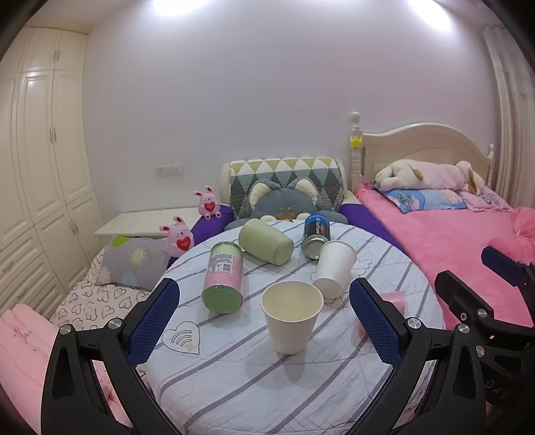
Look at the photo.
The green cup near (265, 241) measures 71 mm across.
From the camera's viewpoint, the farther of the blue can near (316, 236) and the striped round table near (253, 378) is the blue can.
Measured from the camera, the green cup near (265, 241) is 405 mm away.
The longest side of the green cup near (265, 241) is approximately 118 mm.
